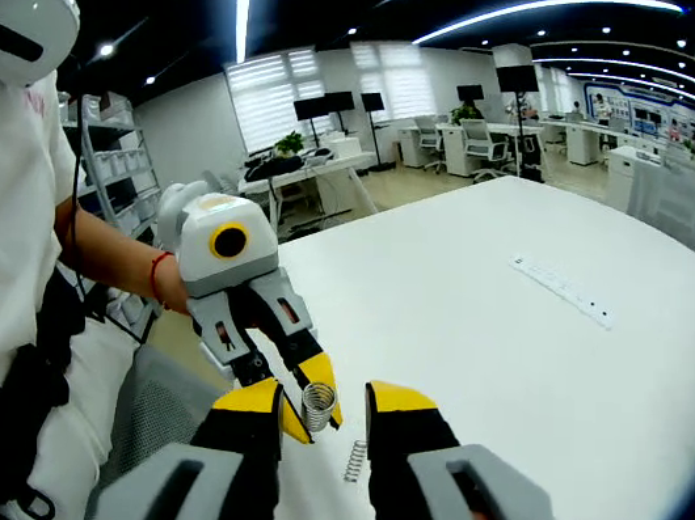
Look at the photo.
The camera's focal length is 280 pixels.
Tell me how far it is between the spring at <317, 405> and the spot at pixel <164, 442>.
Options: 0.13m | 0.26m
0.26m
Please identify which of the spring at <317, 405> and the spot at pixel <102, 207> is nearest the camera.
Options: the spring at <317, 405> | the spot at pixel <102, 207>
the spring at <317, 405>
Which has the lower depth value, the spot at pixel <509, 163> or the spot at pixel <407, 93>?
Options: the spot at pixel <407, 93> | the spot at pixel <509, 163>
the spot at pixel <509, 163>
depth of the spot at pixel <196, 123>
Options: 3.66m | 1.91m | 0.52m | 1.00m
3.66m
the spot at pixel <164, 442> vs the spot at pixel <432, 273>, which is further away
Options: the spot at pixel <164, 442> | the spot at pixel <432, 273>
the spot at pixel <432, 273>
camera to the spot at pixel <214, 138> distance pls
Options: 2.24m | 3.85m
3.85m
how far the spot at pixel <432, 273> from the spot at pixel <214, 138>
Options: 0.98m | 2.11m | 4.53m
4.53m
